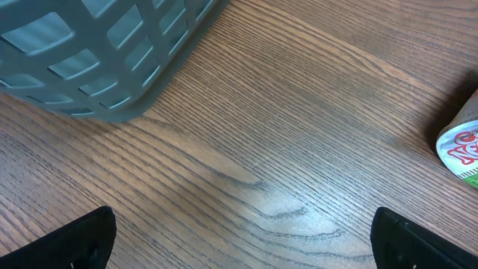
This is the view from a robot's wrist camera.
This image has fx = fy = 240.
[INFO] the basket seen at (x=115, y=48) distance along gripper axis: 2.3 inches.
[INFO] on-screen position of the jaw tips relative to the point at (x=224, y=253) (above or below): Above.
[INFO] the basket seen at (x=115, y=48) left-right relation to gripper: Left.
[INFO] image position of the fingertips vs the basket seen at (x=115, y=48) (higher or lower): Lower.
